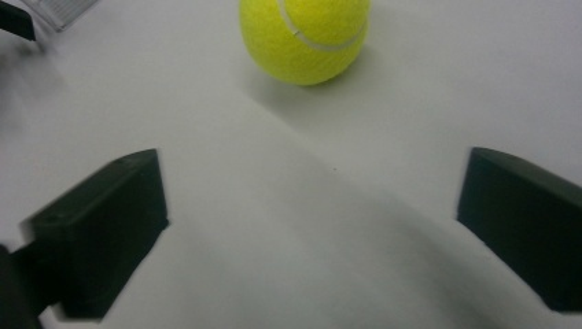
Could you estimate how far the spot at pixel (466, 305) is from the camera? Round it. Reply in plain English.
Depth: 11 cm.
Farther one, the spot at pixel (107, 215) or the spot at pixel (427, 209)? Reply in plain English.
The more distant is the spot at pixel (427, 209).
What distance separates the spot at pixel (449, 147) from the camera? Round it. Reply in plain English.
14 cm.
